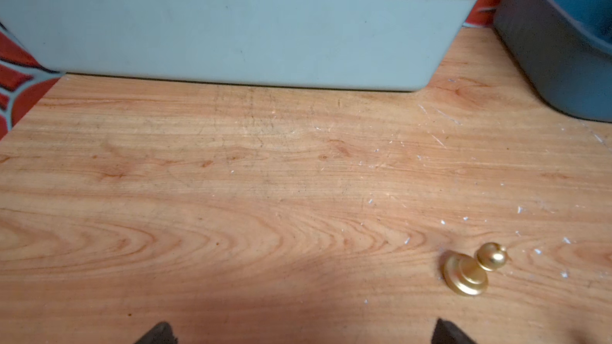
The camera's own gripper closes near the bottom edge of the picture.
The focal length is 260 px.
### What is the separation between the fingertips and the brownish-gold pawn at (466, 270)? Tell me briefly.
My estimate: 114 millimetres.

